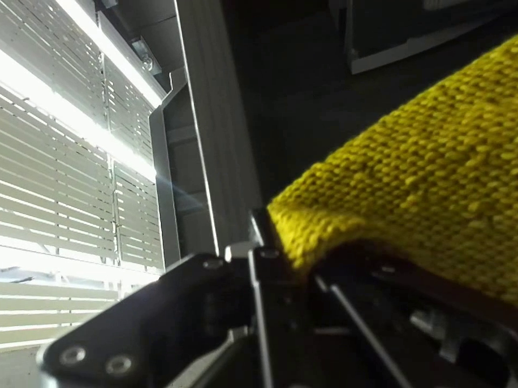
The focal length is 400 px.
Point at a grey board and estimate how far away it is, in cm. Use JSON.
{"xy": [225, 124], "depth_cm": 19.0}
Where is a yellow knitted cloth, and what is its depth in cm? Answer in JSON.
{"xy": [438, 172], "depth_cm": 12.6}
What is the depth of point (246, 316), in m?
0.125
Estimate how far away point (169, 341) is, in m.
0.101
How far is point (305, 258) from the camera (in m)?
0.124
